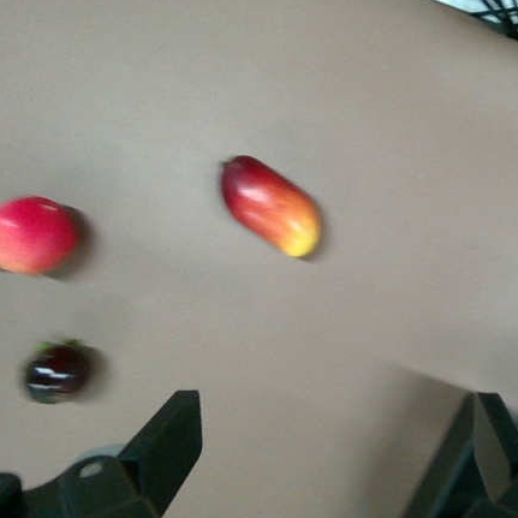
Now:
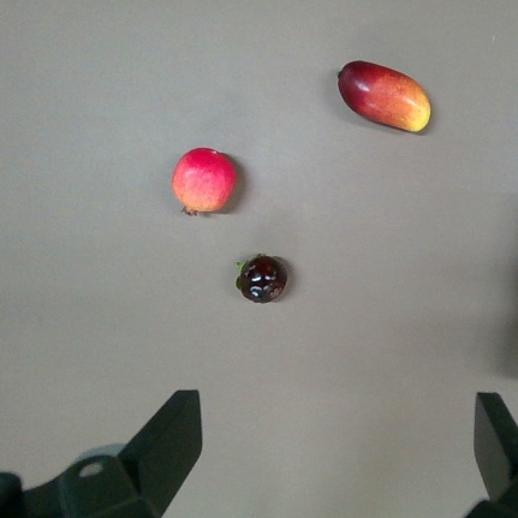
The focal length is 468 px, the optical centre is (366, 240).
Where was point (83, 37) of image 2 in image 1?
out of view
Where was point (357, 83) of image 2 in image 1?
[237, 182]
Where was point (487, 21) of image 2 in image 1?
[418, 156]
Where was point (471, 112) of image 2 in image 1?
[370, 252]
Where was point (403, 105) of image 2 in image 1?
[280, 223]
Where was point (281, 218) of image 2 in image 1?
[114, 304]
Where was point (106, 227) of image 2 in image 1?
out of view
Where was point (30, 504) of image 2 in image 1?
on the gripper
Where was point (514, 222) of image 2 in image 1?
[384, 398]
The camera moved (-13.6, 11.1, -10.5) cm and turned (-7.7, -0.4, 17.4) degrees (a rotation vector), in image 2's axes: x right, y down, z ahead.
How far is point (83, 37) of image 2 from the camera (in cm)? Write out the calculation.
In image 1: out of view, so can't triangulate
Estimated depth ≈ 60.8 cm
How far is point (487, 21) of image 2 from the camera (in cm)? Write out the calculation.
In image 1: (418, 156)
Lens distortion: small
Without the rotation = (418, 156) rotated by (7.7, 0.4, -17.4) degrees = (385, 77)
Shift in x = 385 - 487 = -102 px
Pixels from centre = 385 - 366 = 19 px
Depth = (focal length · move right - pixels from centre · move ahead) / shift = (468 · (-13.6) - 19 · (-10.5)) / (-102) = (-6364.8 - (-199.5)) / (-102) = -6165.3 / (-102) = 60.4 cm
